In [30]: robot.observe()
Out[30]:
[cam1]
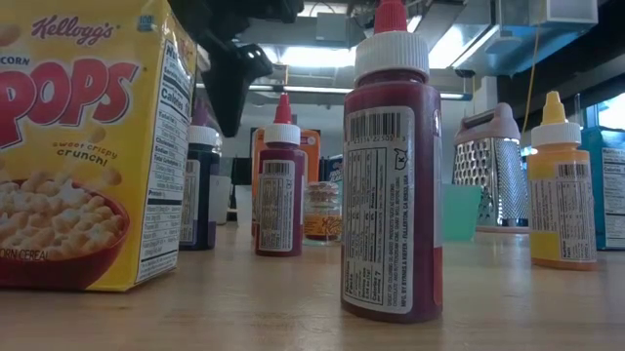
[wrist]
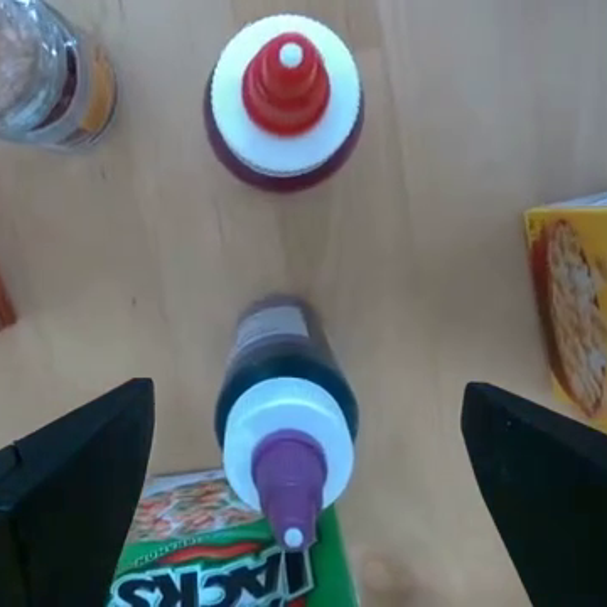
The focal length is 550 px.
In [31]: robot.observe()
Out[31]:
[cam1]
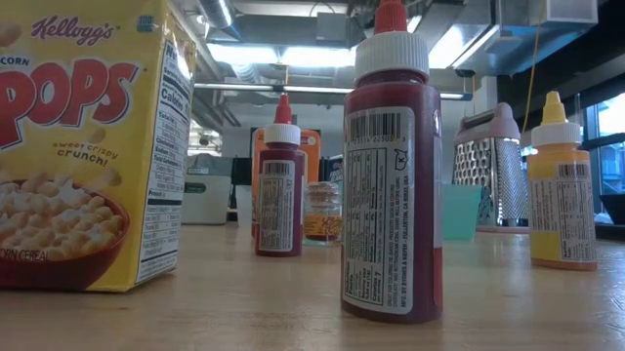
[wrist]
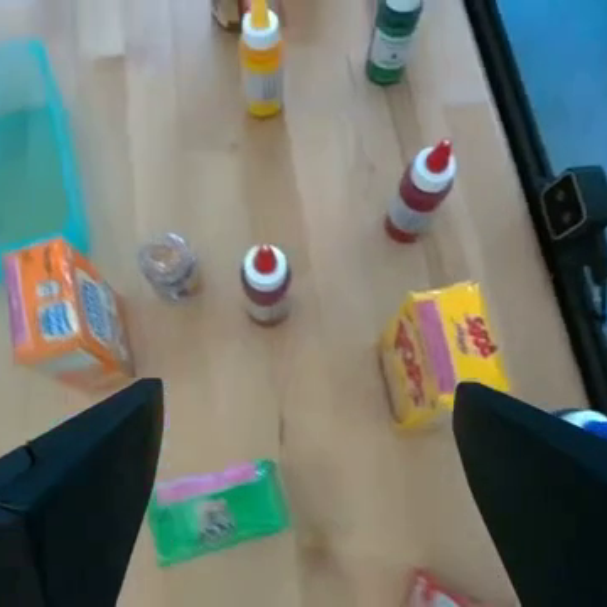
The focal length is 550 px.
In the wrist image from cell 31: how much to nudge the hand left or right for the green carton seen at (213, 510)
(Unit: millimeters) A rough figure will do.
33 mm to the left
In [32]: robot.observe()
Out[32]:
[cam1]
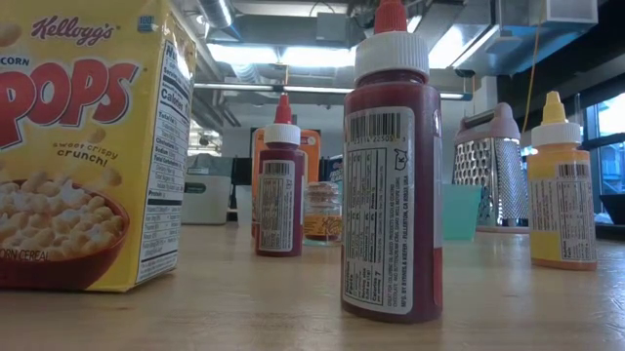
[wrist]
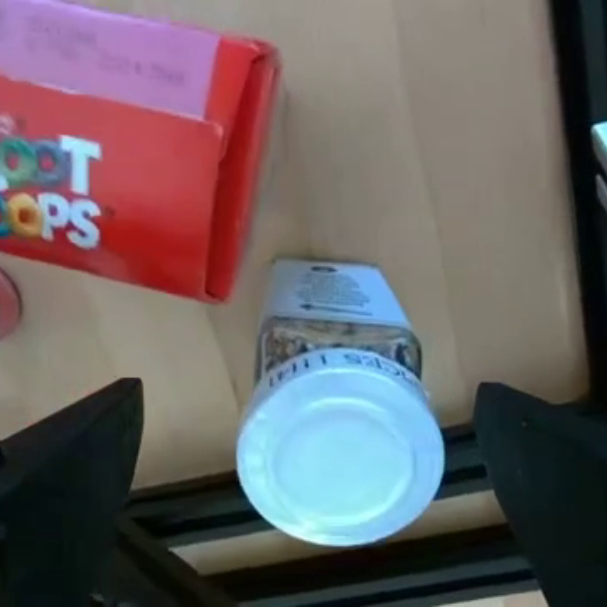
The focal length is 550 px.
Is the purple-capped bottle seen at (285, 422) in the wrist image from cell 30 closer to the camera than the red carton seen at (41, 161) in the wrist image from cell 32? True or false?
false
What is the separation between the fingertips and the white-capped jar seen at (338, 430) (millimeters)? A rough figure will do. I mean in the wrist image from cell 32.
9 mm
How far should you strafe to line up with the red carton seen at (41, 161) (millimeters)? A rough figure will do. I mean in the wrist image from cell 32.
43 mm to the left
